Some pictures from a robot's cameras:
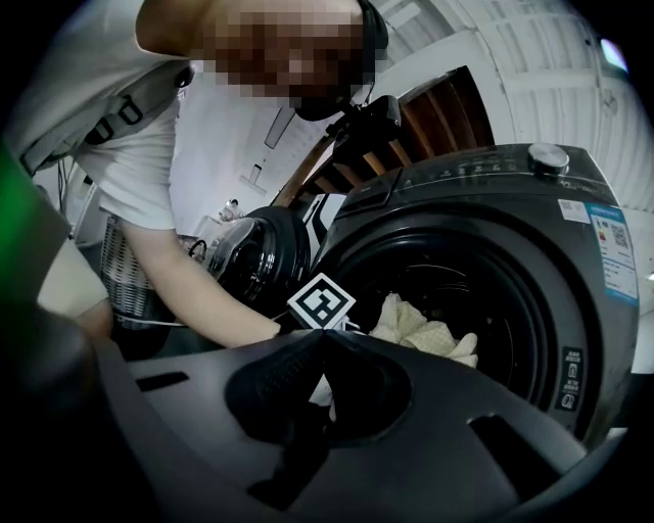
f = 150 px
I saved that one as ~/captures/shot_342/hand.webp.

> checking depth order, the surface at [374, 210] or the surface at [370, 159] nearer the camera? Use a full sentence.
When the surface at [374, 210] and the surface at [370, 159] are compared by distance to the camera, the closer is the surface at [374, 210].
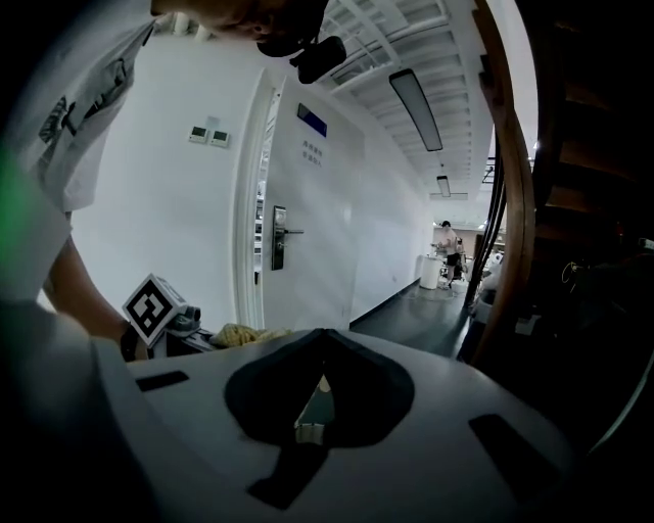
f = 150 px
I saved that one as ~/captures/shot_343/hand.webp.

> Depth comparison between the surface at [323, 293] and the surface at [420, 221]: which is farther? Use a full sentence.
Between the surface at [420, 221] and the surface at [323, 293], the one that lies farther from the camera is the surface at [420, 221].
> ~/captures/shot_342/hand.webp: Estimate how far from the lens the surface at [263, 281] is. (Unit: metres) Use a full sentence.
The surface at [263, 281] appears at a camera distance of 0.377 m.
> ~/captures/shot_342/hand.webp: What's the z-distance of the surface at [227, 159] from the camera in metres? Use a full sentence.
The distance between the lens and the surface at [227, 159] is 2.595 m.
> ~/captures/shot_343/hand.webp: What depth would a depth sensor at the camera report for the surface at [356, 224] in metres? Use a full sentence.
The surface at [356, 224] is at a depth of 1.374 m.
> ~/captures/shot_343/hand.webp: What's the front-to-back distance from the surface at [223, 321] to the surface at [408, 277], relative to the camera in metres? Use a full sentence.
The depth of the surface at [408, 277] exceeds that of the surface at [223, 321] by 2.211 m.
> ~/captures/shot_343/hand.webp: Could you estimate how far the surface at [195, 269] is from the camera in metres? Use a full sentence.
Judging by eye, the surface at [195, 269] is 0.612 m from the camera.
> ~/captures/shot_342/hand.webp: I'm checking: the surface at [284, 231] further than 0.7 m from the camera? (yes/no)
no
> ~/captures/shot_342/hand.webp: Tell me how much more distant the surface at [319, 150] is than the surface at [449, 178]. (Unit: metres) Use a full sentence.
Taking the surface at [449, 178] as the reference, the surface at [319, 150] is farther away by 1.589 m.
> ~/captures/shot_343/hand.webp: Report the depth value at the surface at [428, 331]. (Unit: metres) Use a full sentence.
Judging by eye, the surface at [428, 331] is 1.538 m from the camera.
